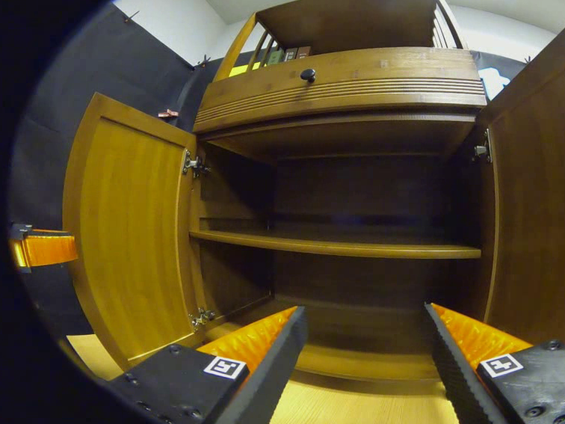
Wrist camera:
Q1. what depth is the spot at column 359, row 122 at
(Unit: centimeters) No need to be exact. Just the number.
A1. 34

Q2. Distance of the spot at column 207, row 357 relative to the spot at column 445, row 74 (centimeters)? No need to be exact. Just the number.
A2. 45

Q3. I need to know if the spot at column 445, row 74 is closer than 60 centimeters to the camera. Yes or no?
A3. yes

